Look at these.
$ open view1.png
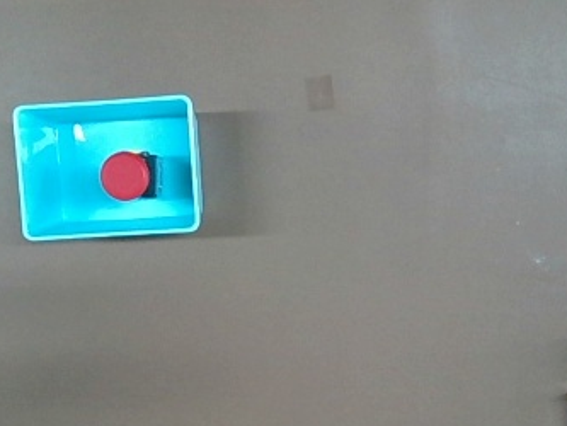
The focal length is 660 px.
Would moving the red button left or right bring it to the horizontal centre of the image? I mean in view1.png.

right

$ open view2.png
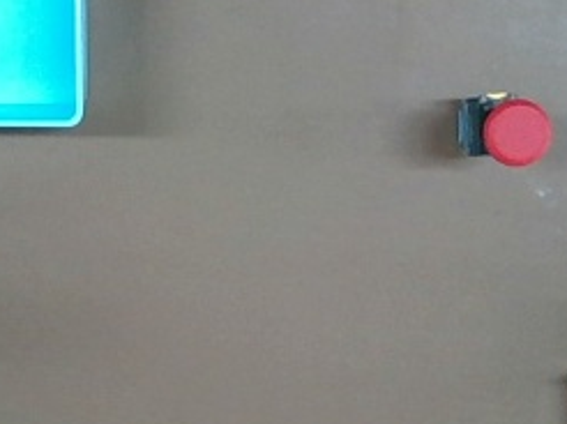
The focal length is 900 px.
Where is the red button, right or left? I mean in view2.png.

right

